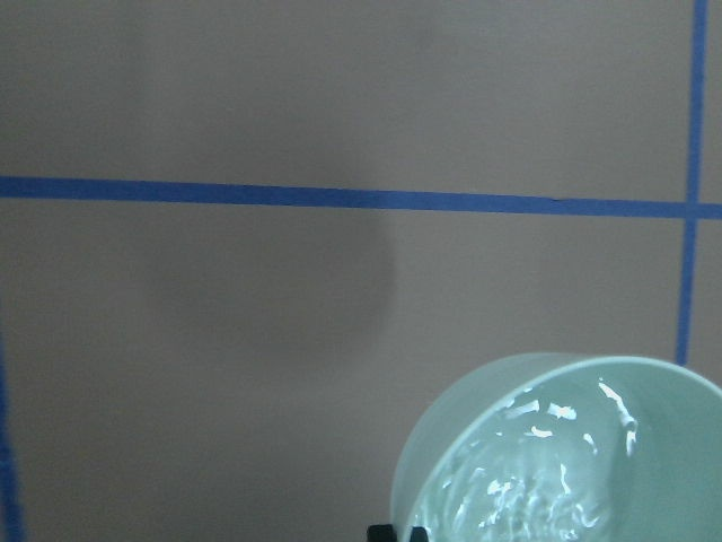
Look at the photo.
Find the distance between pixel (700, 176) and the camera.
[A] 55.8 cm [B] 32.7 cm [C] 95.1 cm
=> [B] 32.7 cm
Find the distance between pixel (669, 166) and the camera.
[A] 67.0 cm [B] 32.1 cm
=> [B] 32.1 cm
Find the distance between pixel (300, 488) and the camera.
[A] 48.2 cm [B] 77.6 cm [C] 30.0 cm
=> [C] 30.0 cm
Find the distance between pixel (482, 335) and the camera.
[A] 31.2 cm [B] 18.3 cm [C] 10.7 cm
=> [A] 31.2 cm
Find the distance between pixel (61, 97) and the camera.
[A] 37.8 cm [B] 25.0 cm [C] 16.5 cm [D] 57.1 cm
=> [B] 25.0 cm
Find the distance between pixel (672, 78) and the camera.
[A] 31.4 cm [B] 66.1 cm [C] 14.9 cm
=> [A] 31.4 cm
